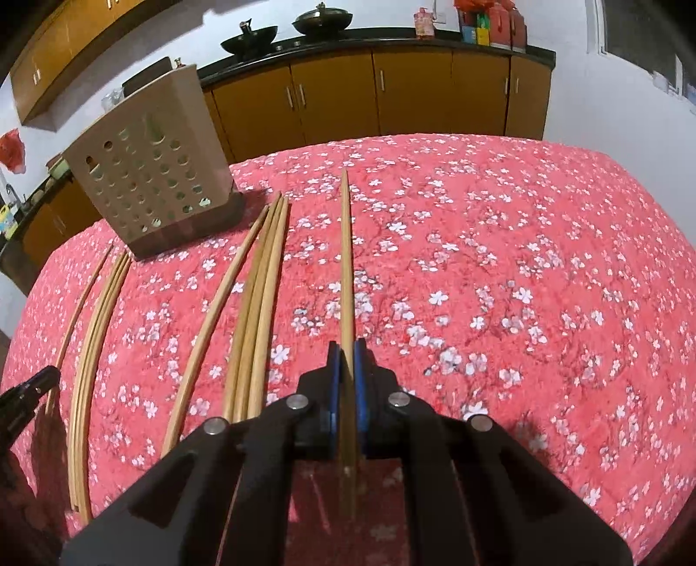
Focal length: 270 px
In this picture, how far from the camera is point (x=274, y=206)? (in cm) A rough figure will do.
Its depth is about 22 cm.

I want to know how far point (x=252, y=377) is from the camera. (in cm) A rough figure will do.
That's 12 cm.

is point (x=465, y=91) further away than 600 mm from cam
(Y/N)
Y.

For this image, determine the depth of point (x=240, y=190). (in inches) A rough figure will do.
I'd say 10 in.

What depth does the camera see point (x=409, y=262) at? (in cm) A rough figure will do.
Roughly 17 cm.

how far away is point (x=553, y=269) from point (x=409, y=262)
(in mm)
Best guess: 107 mm.

